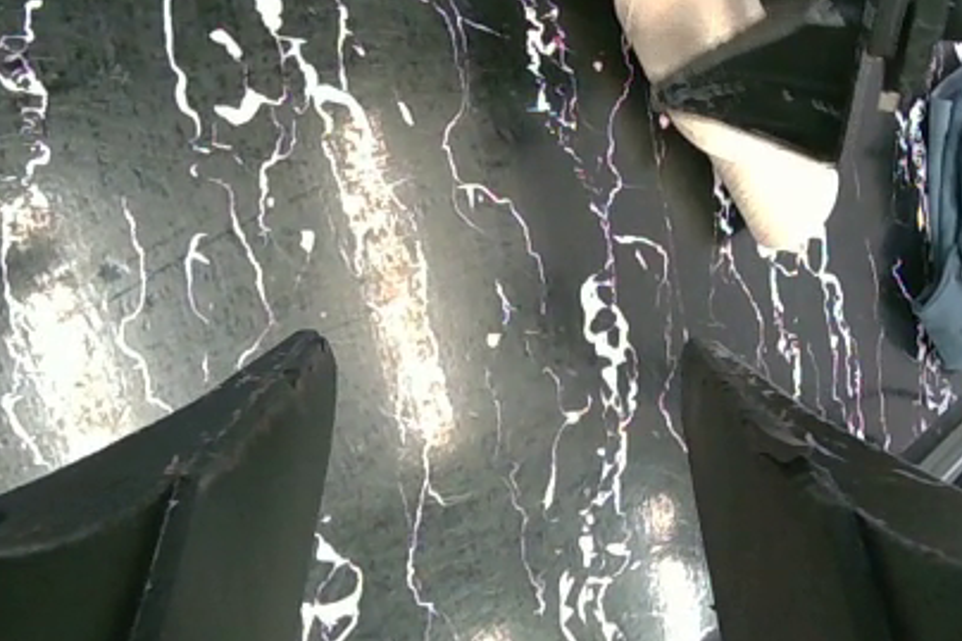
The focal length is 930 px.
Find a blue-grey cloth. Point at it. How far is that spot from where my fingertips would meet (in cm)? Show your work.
Where the fingertips would meet: at (513, 356), depth ≈ 14.9 cm
Blue-grey cloth: at (953, 308), depth ≈ 58.6 cm
Ahead = object depth - fingertip depth = 58.6 - 14.9 = 43.7 cm
Right of the fingertips ≈ 27.4 cm
Down from the fingertips ≈ 2.7 cm
Straight-line distance = √(ahead² + right² + down²) = √(43.7² + 27.4² + 2.7²) = 51.7 cm
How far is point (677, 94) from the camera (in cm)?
36.6
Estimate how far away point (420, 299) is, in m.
0.342
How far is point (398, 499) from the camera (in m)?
0.339
